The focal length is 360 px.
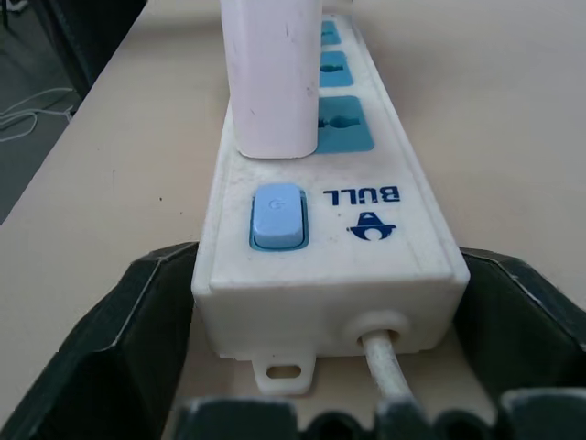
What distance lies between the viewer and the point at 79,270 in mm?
117

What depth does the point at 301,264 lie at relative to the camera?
0.244 feet

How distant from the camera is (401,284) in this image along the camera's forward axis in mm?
74

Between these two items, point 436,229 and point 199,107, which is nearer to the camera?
point 436,229

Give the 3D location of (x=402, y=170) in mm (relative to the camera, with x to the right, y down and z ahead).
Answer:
(30, -13, 94)

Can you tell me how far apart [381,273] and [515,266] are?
2.7 cm

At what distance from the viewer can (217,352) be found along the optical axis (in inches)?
3.30

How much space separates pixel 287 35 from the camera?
8.2cm

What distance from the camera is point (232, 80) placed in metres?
0.092

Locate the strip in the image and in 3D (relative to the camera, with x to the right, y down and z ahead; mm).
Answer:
[311,248], at (5, 6, 77)

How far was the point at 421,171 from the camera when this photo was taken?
0.094 meters

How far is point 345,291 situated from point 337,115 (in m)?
0.062

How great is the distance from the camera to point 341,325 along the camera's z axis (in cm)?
7.8

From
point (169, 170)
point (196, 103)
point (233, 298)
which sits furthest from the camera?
point (196, 103)

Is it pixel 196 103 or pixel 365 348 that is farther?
pixel 196 103

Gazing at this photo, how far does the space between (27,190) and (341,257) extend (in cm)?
14.1

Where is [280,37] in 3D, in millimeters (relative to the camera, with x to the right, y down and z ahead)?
(-2, -42, 82)
